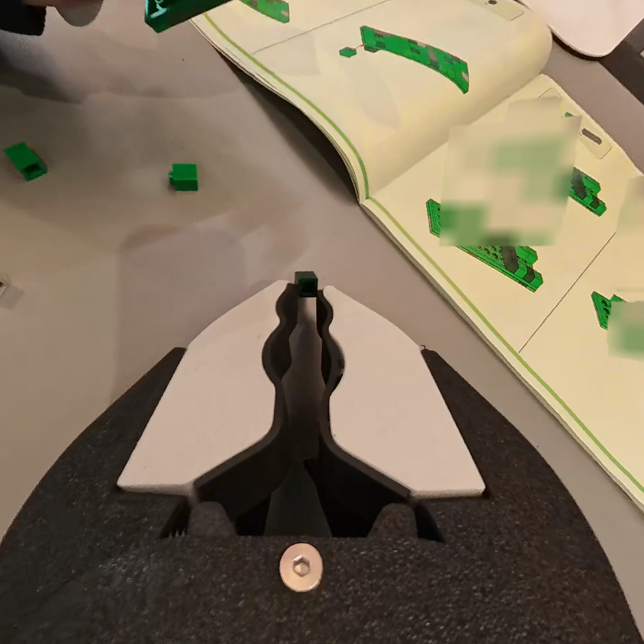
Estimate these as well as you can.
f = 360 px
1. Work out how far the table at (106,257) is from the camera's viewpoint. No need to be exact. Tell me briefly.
The table at (106,257) is at a depth of 0.14m.
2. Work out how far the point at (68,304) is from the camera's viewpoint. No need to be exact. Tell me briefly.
The point at (68,304) is at a depth of 0.13m.
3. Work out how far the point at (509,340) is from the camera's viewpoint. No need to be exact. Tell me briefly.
The point at (509,340) is at a depth of 0.18m.
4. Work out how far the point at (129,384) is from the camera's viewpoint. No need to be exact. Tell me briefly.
The point at (129,384) is at a depth of 0.13m.
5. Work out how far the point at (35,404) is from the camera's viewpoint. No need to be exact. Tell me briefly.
The point at (35,404) is at a depth of 0.12m.
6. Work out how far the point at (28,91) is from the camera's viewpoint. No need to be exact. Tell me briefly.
The point at (28,91) is at a depth of 0.15m.
